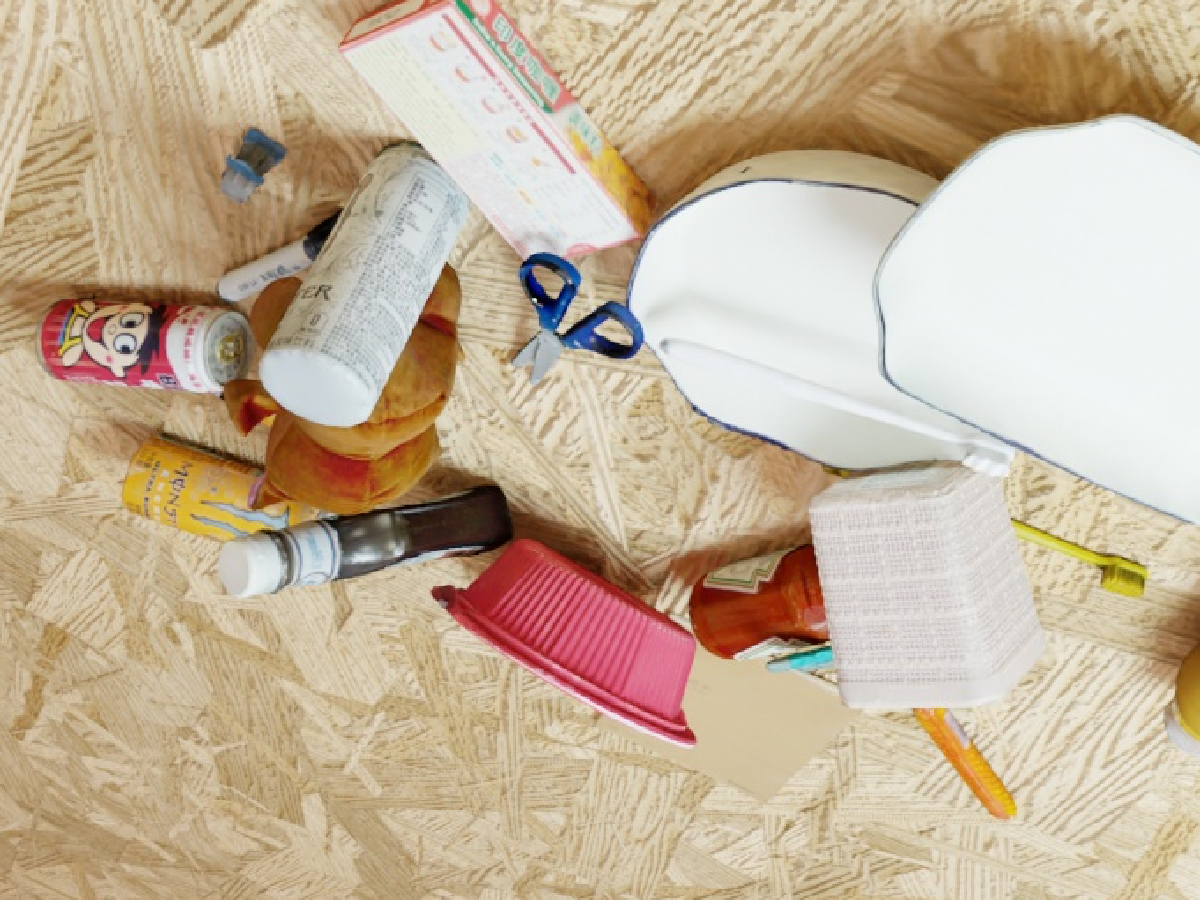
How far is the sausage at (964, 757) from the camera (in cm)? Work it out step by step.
Edges: (927, 708), (1012, 818)
True size ≈ 9.5 cm
Size in pixels = √((1012 − 927)² + (818 − 708)²) = 139 px
Focal length ≈ 1620 px
Depth = focal length × true size / size in pixels = 1620 × 9.5 / 139 = 110.7 cm
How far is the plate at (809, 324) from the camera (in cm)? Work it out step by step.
Edges: (647, 235), (1007, 469)
True size ≈ 20.8 cm
Size in pixels = √((1007 − 647)² + (469 − 235)²) = 429 px
Depth = focal length × true size / size in pixels = 1620 × 20.8 / 429 = 78.5 cm
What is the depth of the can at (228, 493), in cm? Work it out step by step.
Edges: (133, 455), (318, 517)
True size ≈ 13.7 cm
Size in pixels = √((318 − 133)² + (517 − 455)²) = 195 px
Depth = focal length × true size / size in pixels = 1620 × 13.7 / 195 = 113.8 cm
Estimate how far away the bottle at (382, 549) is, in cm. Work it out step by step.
Edges: (218, 573), (510, 512)
True size ≈ 18.4 cm
Size in pixels = √((510 − 218)² + (573 − 512)²) = 298 px
Depth = focal length × true size / size in pixels = 1620 × 18.4 / 298 = 100.0 cm
